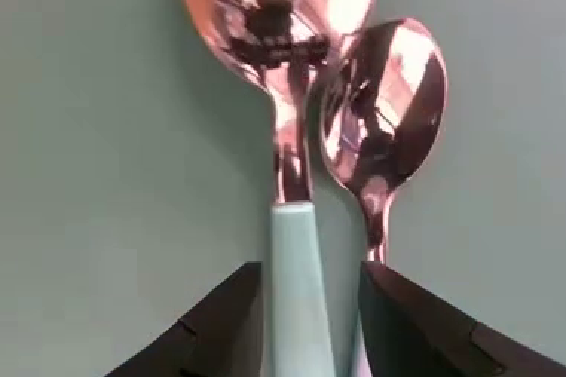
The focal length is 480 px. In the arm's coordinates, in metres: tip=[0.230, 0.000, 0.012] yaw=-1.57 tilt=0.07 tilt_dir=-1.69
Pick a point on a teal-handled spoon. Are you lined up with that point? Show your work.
Teal-handled spoon: pixel (294, 239)
Going straight down, the gripper lands at: (307, 233)
Gap right in the picture ≈ -0.004 m
Gap up in the picture ≈ -0.001 m
Picture right, in the arm's axes = (cos(yaw), sin(yaw)) = (cos(-1.57), sin(-1.57)) = (0.001, -1.000)
Picture up, in the arm's axes = (-sin(yaw), cos(yaw)) = (1.000, 0.001)
Move = gap right * picture right + gap up * picture up = -0.004 * (0.001, -1.000) + (-0.001) * (1.000, 0.001) = (-0.001, 0.004) m
Target = tip + move = (0.230, 0.000) + (-0.001, 0.004) = (0.229, 0.004) m
Length of the move = sqrt((-0.001)^2 + 0.004^2) = 0.004 m
Lined up (within 0.02 m)? 0.004 < 0.02, so yes
